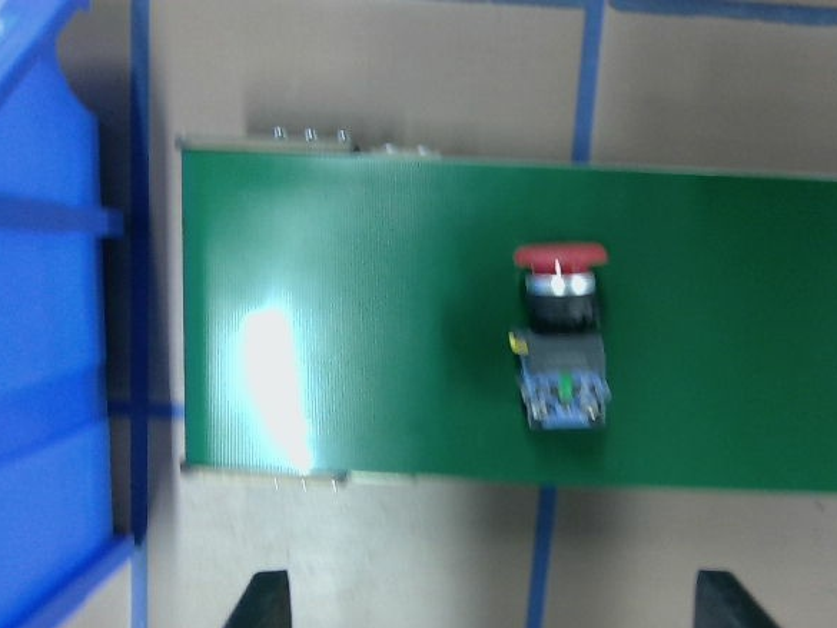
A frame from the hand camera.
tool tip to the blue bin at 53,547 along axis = 16.1 centimeters
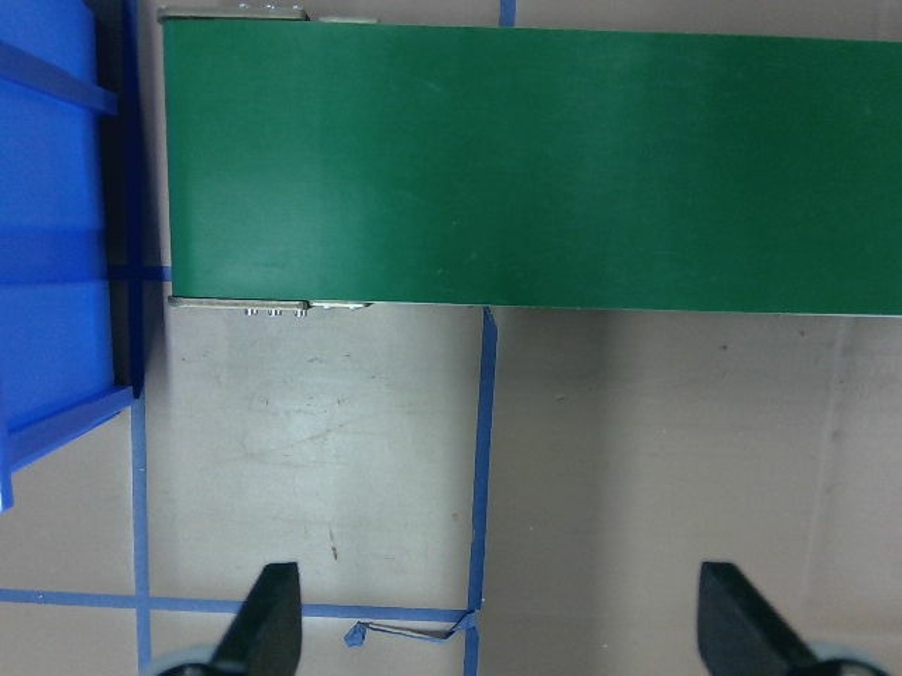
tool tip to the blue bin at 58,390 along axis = 21.7 centimeters
